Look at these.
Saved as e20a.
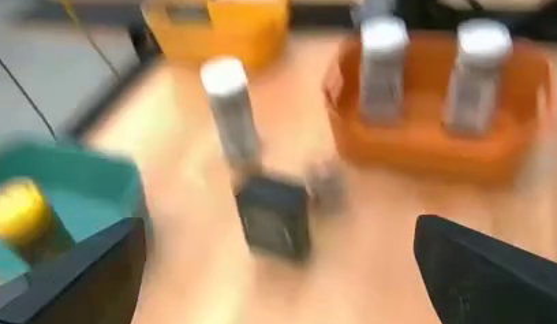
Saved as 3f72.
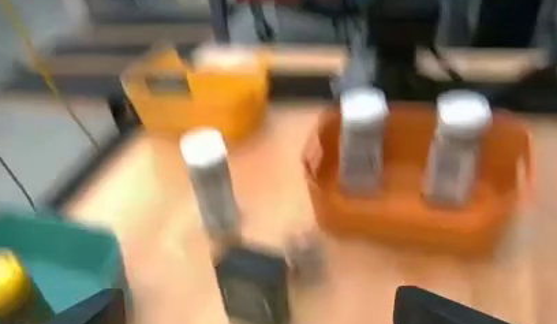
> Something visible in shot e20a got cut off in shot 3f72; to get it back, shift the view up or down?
down
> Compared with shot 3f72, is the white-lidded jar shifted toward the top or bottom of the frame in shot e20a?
top
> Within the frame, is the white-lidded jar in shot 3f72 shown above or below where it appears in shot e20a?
below
